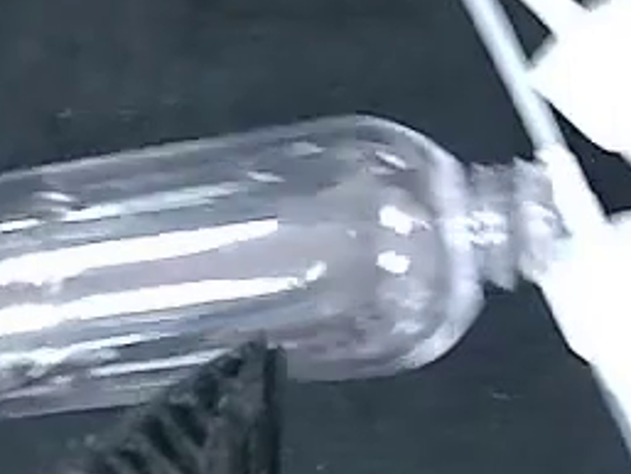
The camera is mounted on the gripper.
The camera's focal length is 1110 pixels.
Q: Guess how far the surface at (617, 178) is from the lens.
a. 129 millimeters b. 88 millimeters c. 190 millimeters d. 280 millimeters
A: c
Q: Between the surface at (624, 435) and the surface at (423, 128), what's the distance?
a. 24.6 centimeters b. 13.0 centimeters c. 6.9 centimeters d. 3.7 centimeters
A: c
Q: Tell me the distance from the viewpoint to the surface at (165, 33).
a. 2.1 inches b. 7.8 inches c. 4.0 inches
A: b
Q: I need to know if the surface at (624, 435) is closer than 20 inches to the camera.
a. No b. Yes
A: b
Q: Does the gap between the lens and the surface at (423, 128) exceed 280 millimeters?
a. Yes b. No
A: b
